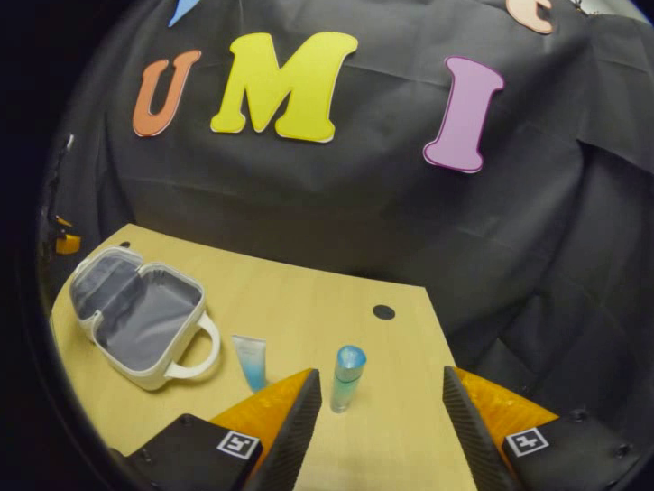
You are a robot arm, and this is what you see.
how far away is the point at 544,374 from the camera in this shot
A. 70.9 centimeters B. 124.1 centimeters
A
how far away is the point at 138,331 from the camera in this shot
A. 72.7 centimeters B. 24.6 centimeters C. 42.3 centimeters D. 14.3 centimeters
C
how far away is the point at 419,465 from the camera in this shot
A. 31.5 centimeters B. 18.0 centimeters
A
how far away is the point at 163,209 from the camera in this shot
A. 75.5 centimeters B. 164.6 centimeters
A
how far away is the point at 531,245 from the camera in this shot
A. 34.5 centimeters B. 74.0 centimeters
B
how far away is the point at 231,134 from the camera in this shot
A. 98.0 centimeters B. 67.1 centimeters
B
